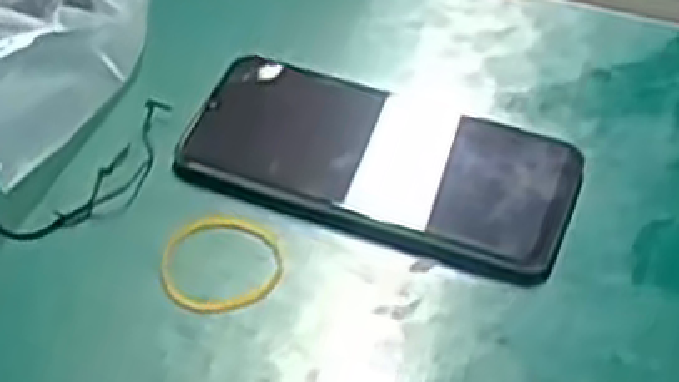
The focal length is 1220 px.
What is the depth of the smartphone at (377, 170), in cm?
49.1
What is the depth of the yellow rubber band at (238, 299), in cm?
46.7
